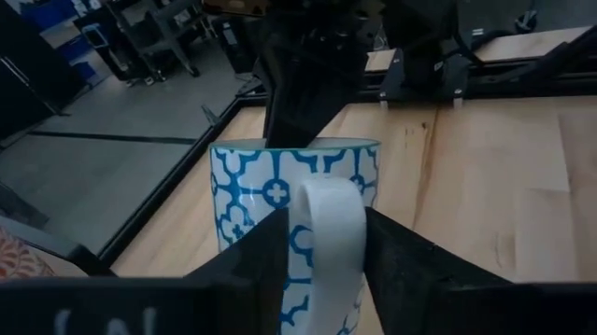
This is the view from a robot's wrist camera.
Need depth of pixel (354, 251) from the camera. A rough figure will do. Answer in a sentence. In camera coordinates, pixel (354, 251) has a depth of 0.09 metres.
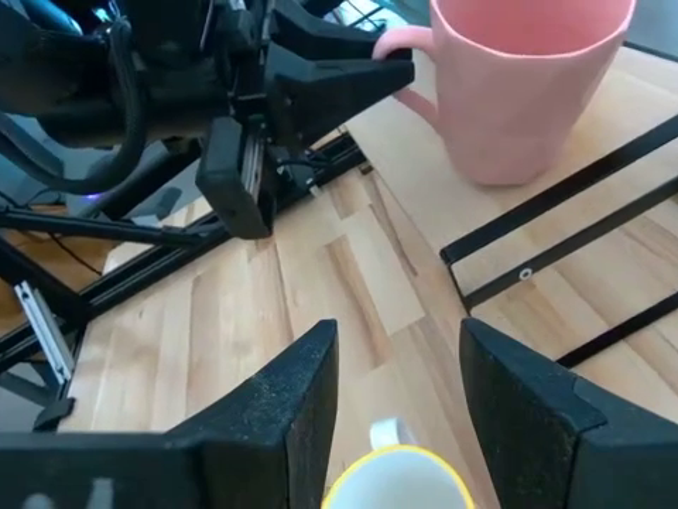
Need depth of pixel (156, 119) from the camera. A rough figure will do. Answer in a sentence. In camera coordinates, pixel (156, 119) has a depth of 0.24 metres.
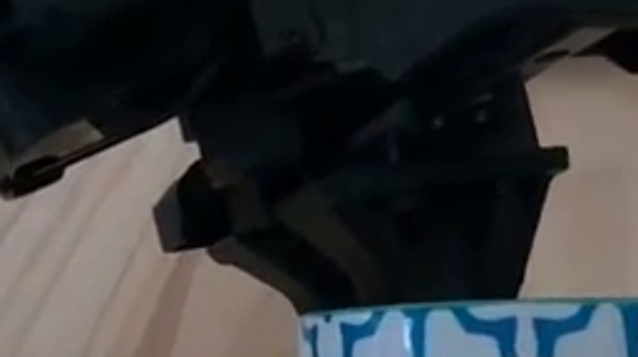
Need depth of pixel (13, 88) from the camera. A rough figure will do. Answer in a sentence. In camera coordinates, pixel (13, 88) has a depth of 0.15 metres.
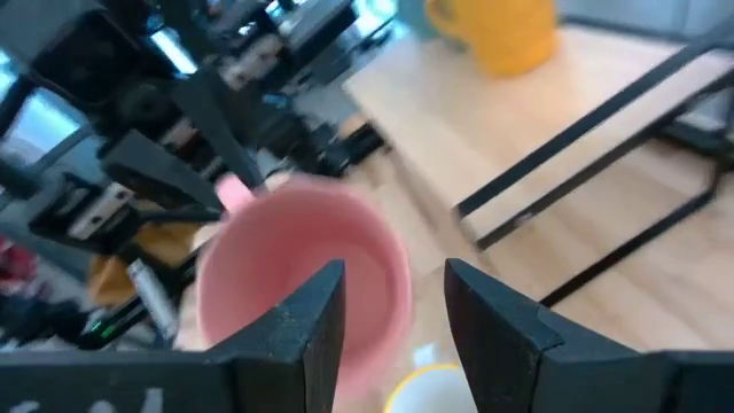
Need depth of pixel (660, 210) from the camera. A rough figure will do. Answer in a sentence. In camera coordinates, pixel (660, 210) has a depth of 0.34 metres.
